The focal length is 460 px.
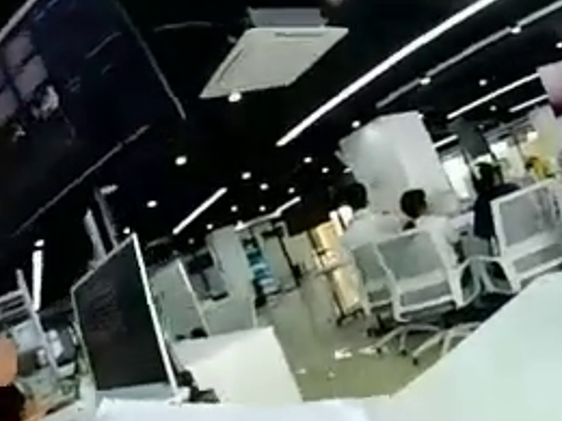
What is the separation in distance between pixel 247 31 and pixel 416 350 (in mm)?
2573

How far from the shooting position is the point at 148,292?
0.628m

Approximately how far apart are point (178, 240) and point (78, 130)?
14.625 ft

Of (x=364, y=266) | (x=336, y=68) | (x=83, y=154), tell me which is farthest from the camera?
(x=336, y=68)

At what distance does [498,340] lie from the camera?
712 mm

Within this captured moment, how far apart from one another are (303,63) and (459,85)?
2.638 metres

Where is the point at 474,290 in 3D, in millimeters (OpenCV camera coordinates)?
(1245, 474, 2714)

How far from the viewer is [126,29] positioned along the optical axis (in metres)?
0.609

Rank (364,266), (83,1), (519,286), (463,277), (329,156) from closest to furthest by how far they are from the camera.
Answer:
(83,1)
(519,286)
(463,277)
(364,266)
(329,156)

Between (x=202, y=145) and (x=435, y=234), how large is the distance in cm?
314.8

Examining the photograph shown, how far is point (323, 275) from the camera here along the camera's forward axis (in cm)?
479.7

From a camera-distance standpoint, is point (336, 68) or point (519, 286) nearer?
point (519, 286)

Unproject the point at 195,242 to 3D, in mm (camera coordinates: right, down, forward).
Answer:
(-949, 347, 5021)

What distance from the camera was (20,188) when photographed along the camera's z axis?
73.1 cm

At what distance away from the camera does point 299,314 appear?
477.4 centimetres

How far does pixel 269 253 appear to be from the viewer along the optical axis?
185.75 inches

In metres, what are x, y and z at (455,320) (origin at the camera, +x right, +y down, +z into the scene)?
(1.282, 0.770, 3.102)

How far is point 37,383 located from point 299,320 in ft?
9.474

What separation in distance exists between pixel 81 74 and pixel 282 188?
15.089ft

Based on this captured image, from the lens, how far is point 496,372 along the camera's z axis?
1.918 ft

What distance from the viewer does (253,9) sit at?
9.869 ft

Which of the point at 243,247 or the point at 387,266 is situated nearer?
the point at 387,266

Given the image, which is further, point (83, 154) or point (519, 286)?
point (519, 286)
